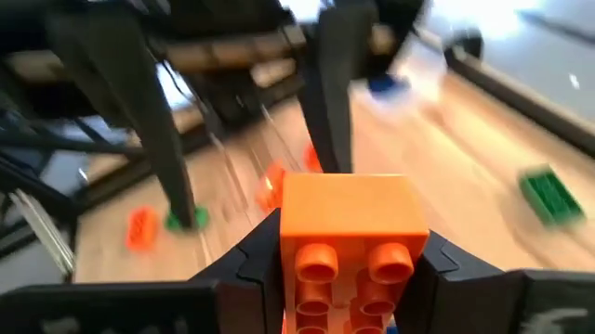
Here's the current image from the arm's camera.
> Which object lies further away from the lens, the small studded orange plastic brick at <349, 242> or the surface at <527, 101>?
The surface at <527, 101>
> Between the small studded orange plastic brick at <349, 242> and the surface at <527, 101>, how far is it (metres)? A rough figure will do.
~0.49m
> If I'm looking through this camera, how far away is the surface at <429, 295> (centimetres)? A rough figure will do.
~6cm
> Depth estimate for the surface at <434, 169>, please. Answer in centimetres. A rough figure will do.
~42cm
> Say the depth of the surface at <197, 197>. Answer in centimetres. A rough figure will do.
~53cm
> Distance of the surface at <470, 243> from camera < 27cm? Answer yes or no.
No
